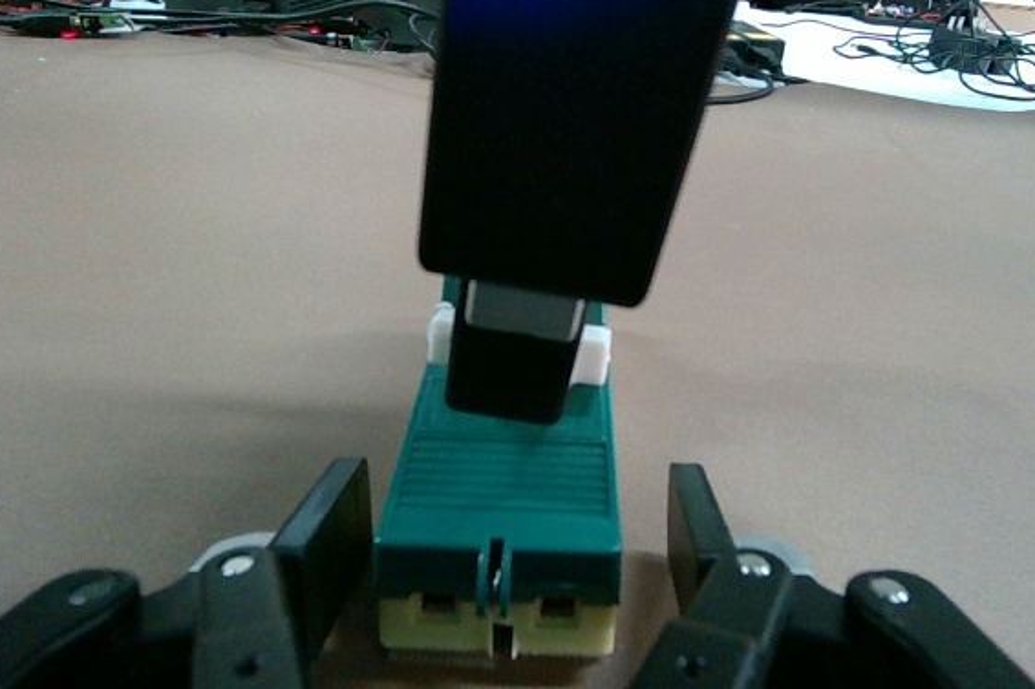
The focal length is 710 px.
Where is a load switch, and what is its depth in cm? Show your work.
Pixel: (500, 490)
Edge pixels: (397, 463), (616, 479)
Apparent size = sqrt((616 - 397)**2 + (479 - 463)**2) = 220 px
True size ~ 4.2 cm
Distance from the camera = focal length * true size / apparent size = 710 * 4.2 / 220 = 13.6 cm
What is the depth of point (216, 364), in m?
0.204
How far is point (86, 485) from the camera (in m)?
0.161
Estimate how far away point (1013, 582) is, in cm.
15.6
